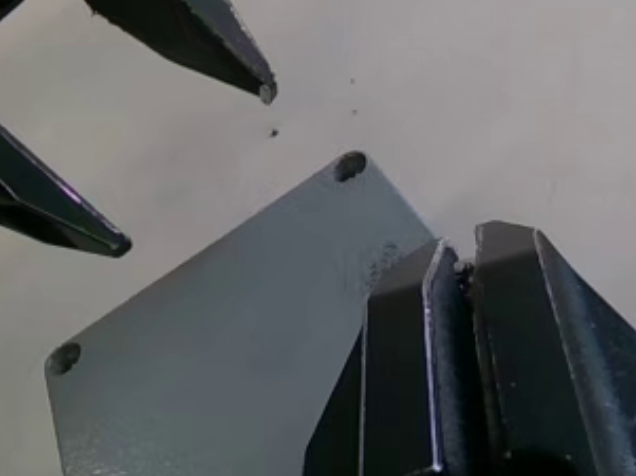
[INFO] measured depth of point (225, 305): 0.14 meters
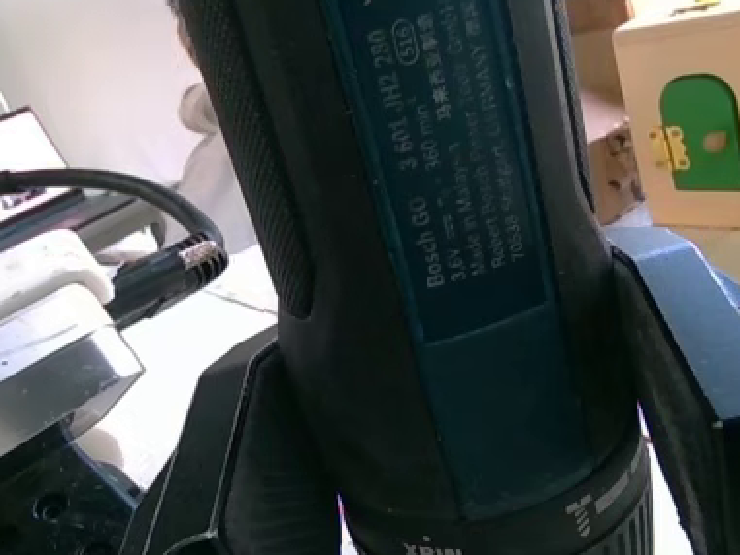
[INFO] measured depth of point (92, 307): 0.12 meters
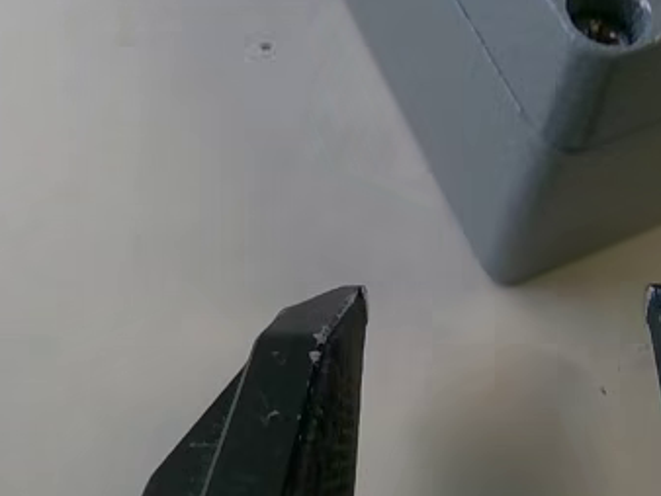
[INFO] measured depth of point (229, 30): 0.13 meters
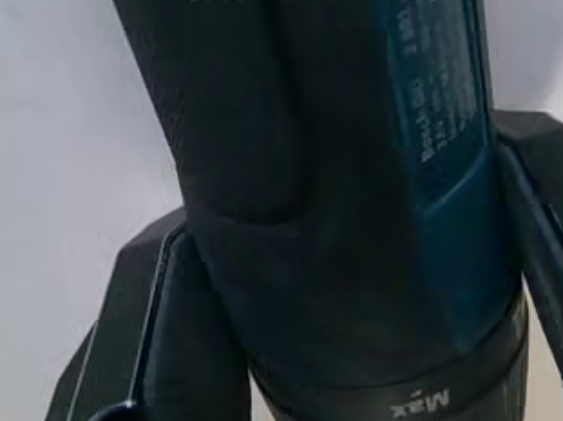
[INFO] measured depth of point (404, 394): 0.08 meters
